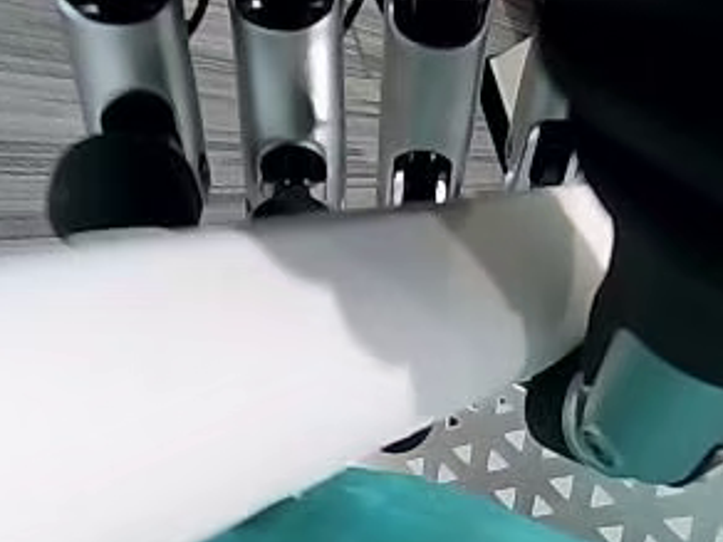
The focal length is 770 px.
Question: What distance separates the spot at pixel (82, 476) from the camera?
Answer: roughly 71 millimetres

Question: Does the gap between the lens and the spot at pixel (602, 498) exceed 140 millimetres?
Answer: yes

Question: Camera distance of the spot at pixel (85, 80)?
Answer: roughly 126 millimetres

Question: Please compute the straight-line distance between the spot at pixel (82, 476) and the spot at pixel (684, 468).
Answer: roughly 75 millimetres

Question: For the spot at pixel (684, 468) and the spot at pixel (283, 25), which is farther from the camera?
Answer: the spot at pixel (283, 25)

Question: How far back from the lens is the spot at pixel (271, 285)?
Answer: roughly 85 millimetres

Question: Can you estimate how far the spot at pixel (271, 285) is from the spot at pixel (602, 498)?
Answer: roughly 145 millimetres

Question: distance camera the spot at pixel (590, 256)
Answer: roughly 114 millimetres

